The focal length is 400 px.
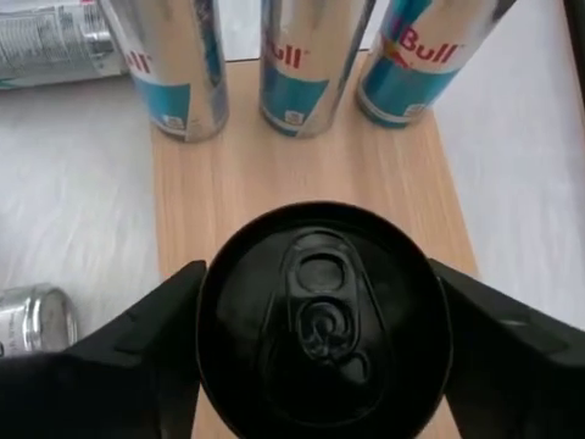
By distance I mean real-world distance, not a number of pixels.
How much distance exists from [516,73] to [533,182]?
103 millimetres

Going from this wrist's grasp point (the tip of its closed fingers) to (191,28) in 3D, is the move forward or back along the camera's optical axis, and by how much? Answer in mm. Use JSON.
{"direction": "forward", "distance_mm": 58}

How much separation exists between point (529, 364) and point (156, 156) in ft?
0.771

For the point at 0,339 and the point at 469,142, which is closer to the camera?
the point at 0,339

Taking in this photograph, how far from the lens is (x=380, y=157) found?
0.876 feet

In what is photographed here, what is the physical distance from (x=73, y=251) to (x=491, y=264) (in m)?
0.310

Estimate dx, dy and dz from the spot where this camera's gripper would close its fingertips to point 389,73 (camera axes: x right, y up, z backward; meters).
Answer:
(0.048, 0.100, -0.114)

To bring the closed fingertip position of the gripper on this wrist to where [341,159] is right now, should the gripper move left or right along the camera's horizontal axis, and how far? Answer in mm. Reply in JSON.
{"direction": "right", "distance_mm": 27}

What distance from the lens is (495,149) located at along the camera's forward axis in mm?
332

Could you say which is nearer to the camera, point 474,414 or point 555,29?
point 474,414

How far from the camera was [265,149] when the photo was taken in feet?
0.852

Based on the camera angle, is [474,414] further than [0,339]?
No

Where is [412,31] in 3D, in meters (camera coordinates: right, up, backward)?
(0.057, 0.090, -0.189)

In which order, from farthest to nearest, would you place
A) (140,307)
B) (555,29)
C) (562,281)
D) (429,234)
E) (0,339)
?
(555,29)
(562,281)
(429,234)
(0,339)
(140,307)

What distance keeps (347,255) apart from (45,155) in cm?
29.5

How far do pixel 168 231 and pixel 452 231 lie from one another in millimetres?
182

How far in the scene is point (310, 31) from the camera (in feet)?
0.565

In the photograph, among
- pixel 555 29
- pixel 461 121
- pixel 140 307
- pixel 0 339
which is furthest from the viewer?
pixel 555 29

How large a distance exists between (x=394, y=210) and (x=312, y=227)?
0.179 metres

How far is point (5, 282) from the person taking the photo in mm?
266

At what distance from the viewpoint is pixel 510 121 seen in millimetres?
341

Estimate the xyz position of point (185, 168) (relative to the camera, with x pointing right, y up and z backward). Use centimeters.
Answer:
(-6.9, 3.3, -25.2)

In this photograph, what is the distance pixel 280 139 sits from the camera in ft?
0.860

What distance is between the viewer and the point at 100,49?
271 mm

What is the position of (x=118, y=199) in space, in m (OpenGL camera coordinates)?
(-0.131, 0.015, -0.292)

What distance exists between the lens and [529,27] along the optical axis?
0.373 metres

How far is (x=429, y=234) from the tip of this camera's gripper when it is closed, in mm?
172
